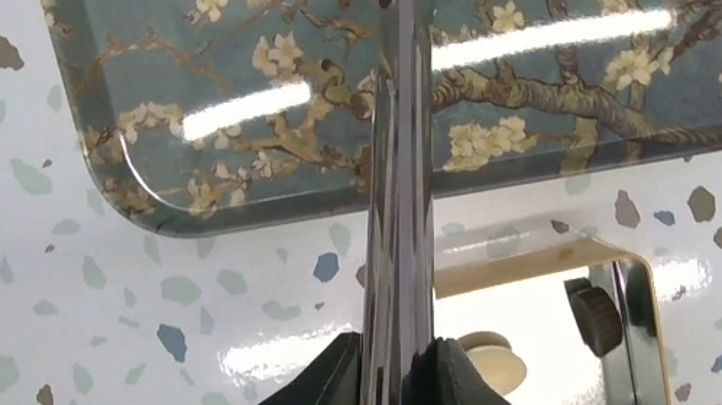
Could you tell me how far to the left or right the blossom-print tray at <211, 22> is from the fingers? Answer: 91 millimeters left, more or less.
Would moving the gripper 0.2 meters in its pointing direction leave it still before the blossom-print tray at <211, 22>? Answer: No
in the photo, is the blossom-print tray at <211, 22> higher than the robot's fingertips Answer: Yes.
